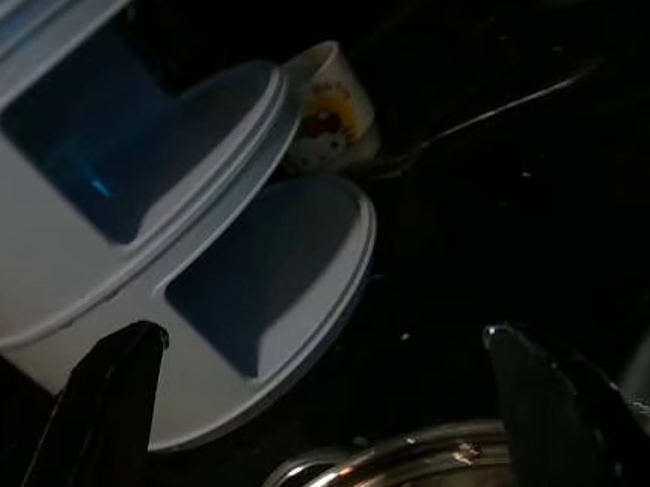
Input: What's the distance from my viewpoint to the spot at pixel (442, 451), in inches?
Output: 8.0 inches.
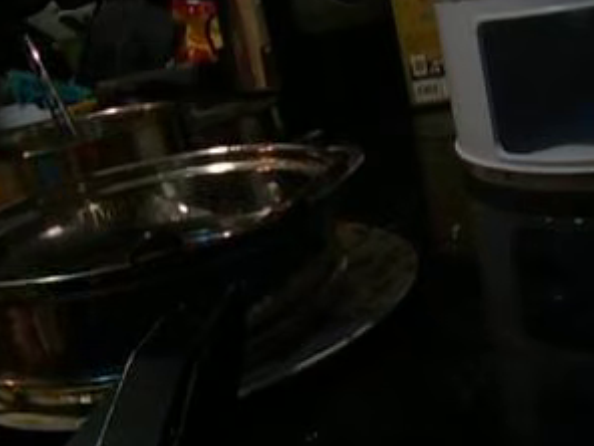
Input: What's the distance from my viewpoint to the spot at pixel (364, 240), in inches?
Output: 15.4 inches.
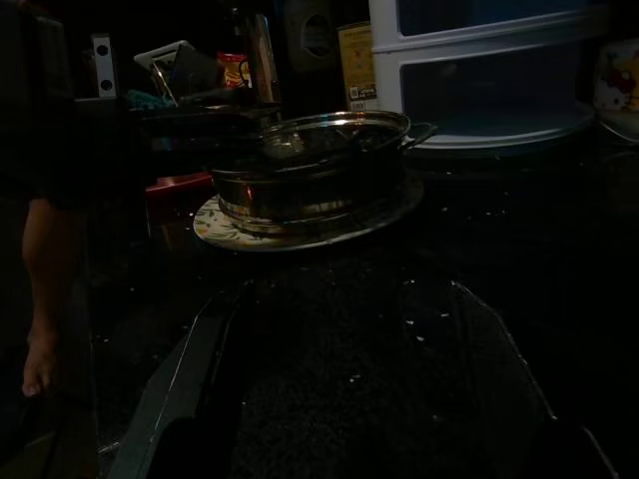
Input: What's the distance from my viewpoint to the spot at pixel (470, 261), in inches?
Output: 9.3 inches.
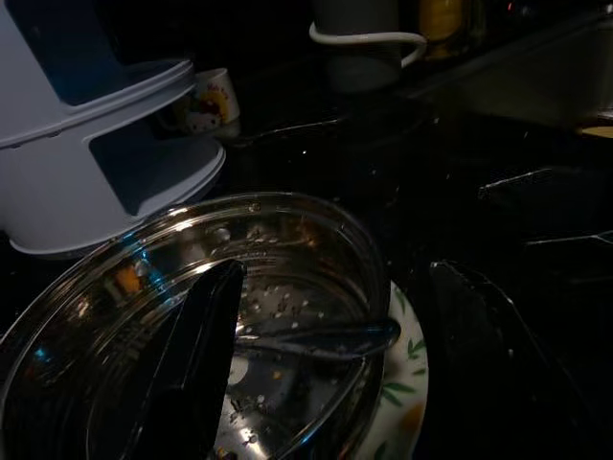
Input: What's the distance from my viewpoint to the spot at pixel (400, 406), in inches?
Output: 5.7 inches.
